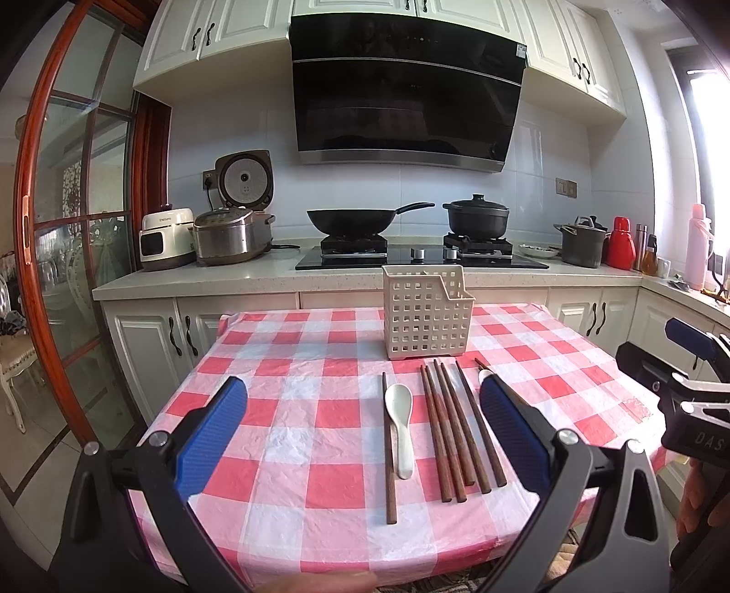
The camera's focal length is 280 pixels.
How much is the distance from the spot at pixel (560, 330) to the spot at pixel (463, 411) (centimeters)? Use a full sentence.
Answer:
The vector from the spot at pixel (560, 330) to the spot at pixel (463, 411) has a length of 41.1 centimetres.
How much is the distance from the spot at pixel (353, 521) to the spot at pixel (349, 471) (centimeters)? Use a full sentence.
Answer:
The vector from the spot at pixel (353, 521) to the spot at pixel (349, 471) has a length of 6.3 centimetres.
How much is the distance from the spot at pixel (185, 158) to the spot at pixel (546, 382) (centimeters)? Use a full sentence.
Answer:
The vector from the spot at pixel (185, 158) to the spot at pixel (546, 382) has a length of 161.4 centimetres.
